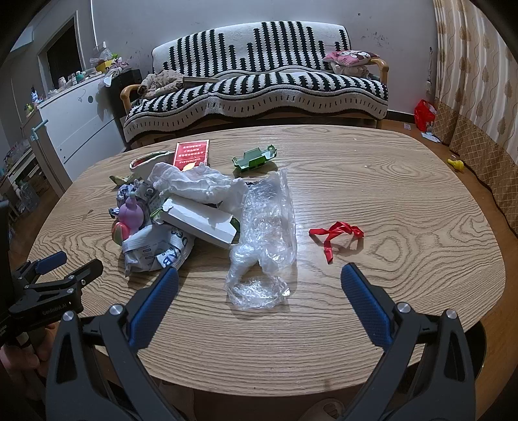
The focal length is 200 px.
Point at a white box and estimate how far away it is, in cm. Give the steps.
Position in the image: (201, 223)
Endpoints: (193, 235), (204, 205)
Apparent size = √((204 − 193)² + (235 − 205)²) = 32 px
Physical size ≈ 3.8 cm
Distance = focal length × physical size / apparent size = 200 × 3.8 / 32 = 23.8 cm
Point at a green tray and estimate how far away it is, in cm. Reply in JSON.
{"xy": [255, 159], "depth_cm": 34.4}
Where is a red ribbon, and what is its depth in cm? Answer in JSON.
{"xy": [333, 234], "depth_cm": 22.5}
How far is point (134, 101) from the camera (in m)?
1.006
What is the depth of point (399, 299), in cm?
17.1
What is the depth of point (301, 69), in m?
1.160
